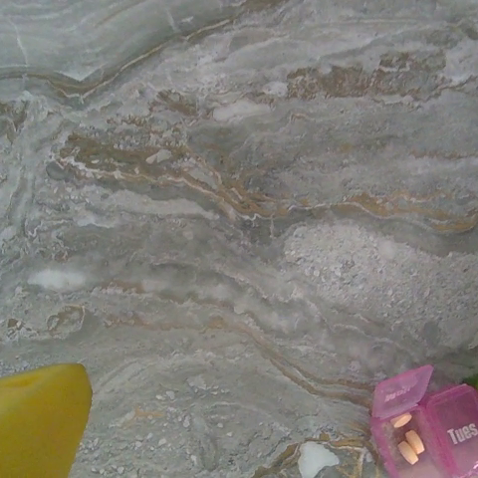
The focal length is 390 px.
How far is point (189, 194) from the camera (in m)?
0.250
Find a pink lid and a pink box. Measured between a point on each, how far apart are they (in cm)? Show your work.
Pink lid: at (397, 393), depth ≈ 18.3 cm
Pink box: at (446, 420), depth ≈ 19.8 cm
Gap in the image plane ≈ 3.6 cm
Depth gap = 19.8 − 18.3 = 1.5 cm
Total distance = √(gap in the image plane² + depth gap²) = √(3.6² + 1.5²) = 3.9 cm
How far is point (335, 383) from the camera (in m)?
0.220
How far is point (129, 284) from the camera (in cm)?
23.2
